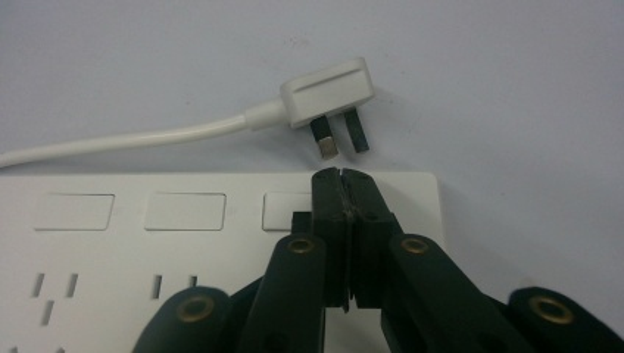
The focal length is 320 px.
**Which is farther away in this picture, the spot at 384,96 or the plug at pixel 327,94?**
It's the spot at 384,96.

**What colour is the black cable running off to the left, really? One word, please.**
White

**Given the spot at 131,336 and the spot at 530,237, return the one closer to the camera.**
That would be the spot at 131,336.

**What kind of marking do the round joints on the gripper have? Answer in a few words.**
Brass-coloured rings

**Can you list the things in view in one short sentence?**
A plug on a cable, a power strip and a black gripper are on or above a pale surface.

